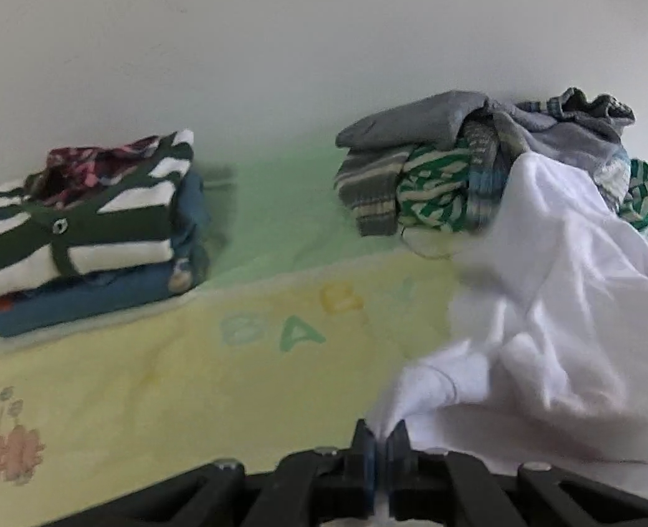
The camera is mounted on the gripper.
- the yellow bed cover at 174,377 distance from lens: 334 mm
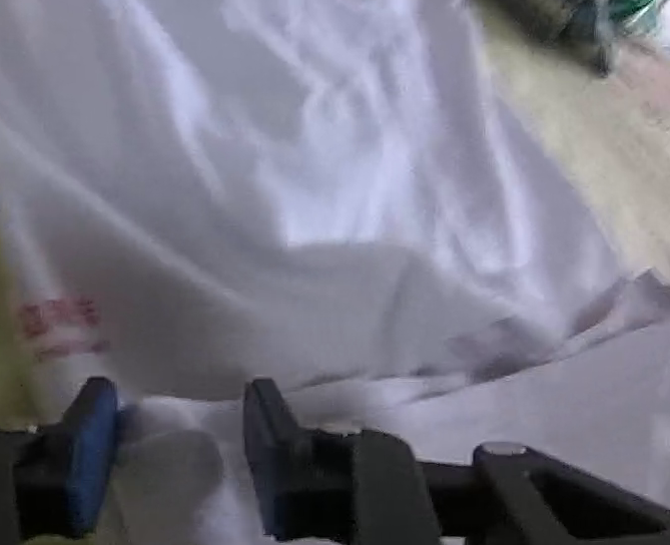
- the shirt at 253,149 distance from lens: 222 mm
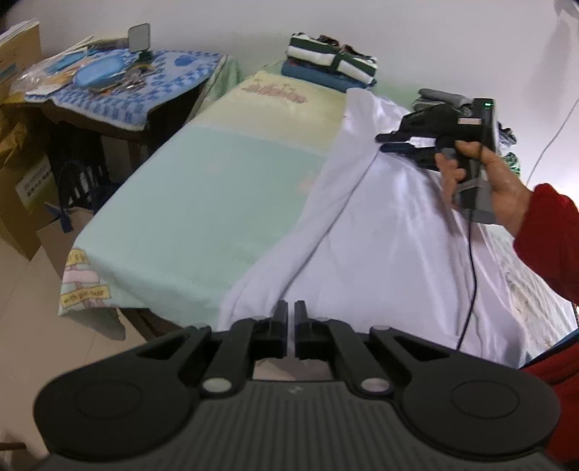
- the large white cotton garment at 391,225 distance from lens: 289 mm
